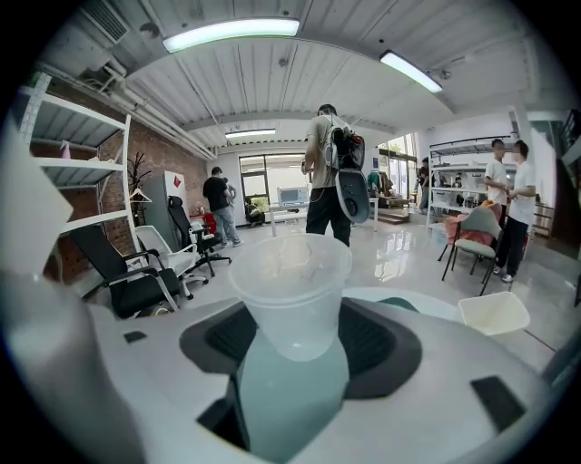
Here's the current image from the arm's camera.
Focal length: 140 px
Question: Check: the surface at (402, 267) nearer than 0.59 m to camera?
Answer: No

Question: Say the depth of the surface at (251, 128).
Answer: 3.14 m

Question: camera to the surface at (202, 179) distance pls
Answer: 3.80 m

